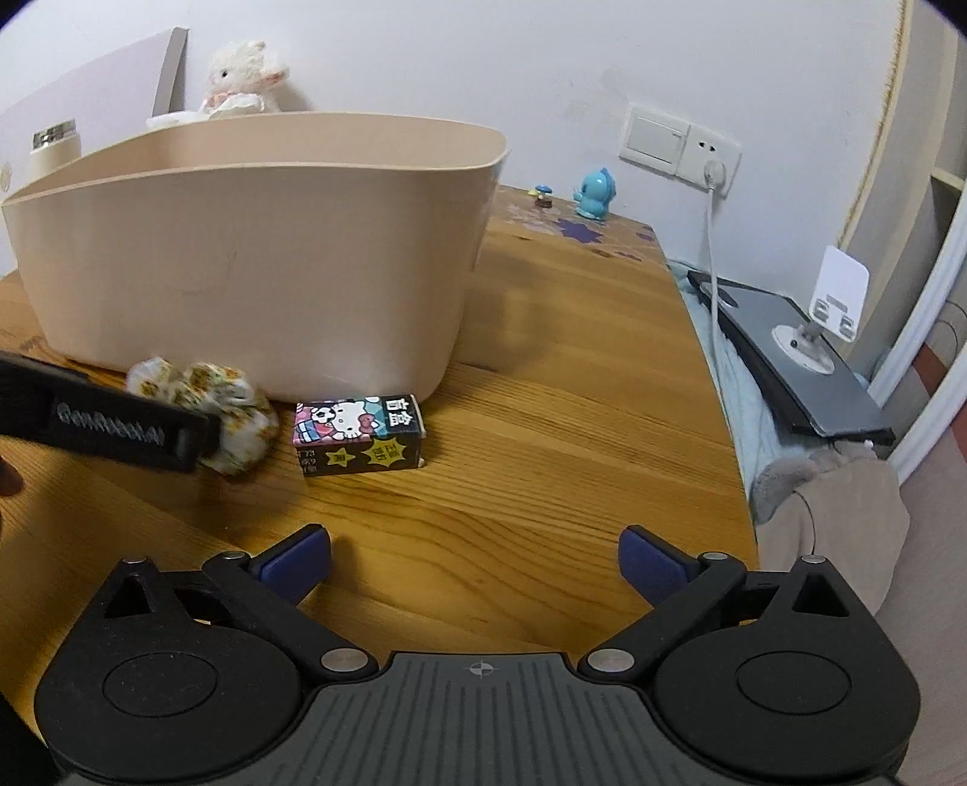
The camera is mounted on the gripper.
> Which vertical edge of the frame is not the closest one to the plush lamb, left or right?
right
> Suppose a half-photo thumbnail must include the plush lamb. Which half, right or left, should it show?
left
